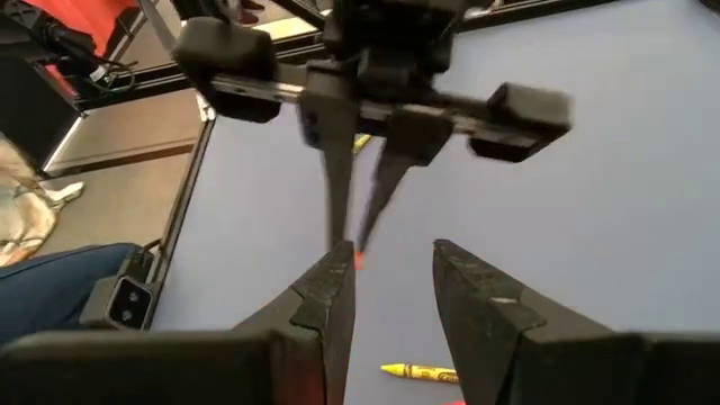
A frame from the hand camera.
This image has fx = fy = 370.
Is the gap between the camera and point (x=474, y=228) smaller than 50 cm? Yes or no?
Yes
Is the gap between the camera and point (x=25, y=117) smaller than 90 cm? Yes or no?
No
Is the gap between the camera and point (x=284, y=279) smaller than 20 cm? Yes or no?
No
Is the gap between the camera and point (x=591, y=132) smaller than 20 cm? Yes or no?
No
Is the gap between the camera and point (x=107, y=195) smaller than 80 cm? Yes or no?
No
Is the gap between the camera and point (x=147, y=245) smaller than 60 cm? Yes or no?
Yes
